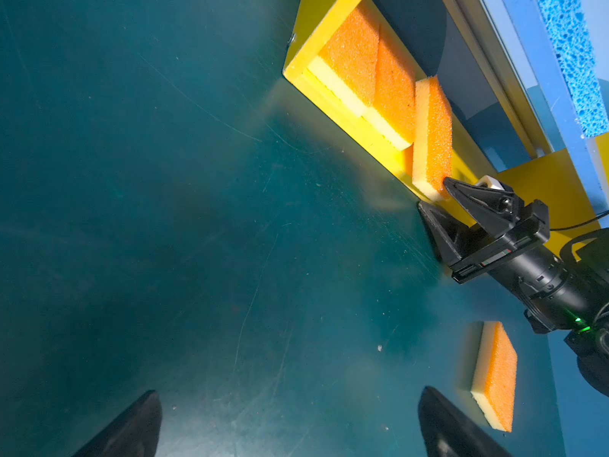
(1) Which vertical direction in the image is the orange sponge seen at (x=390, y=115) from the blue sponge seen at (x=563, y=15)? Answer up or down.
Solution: down
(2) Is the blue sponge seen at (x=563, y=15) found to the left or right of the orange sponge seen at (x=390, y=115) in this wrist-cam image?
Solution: right
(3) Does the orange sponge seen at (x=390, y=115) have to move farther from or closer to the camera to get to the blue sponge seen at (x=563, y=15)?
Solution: closer
